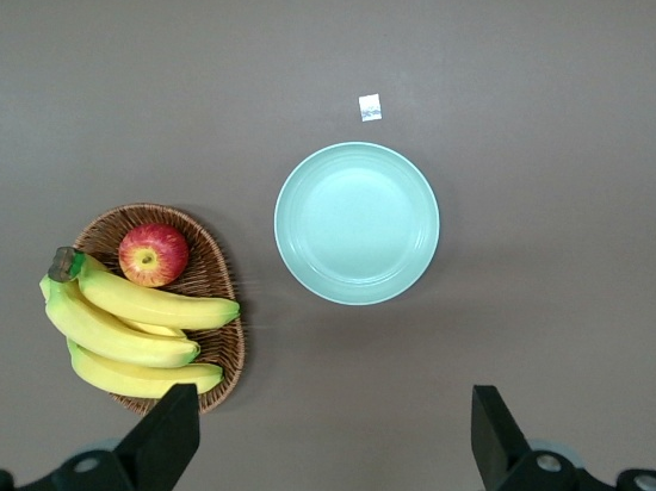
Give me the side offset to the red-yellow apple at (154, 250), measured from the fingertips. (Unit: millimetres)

232 to the left

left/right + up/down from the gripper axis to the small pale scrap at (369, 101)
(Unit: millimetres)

13 to the right and 170 up

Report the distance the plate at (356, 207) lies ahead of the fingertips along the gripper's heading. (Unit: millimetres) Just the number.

413

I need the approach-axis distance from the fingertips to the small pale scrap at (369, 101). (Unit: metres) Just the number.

0.412

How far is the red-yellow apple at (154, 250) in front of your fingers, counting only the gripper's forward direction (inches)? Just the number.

14.2

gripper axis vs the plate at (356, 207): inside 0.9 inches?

No

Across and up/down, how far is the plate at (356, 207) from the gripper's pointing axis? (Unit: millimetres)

3 to the left and 41 up

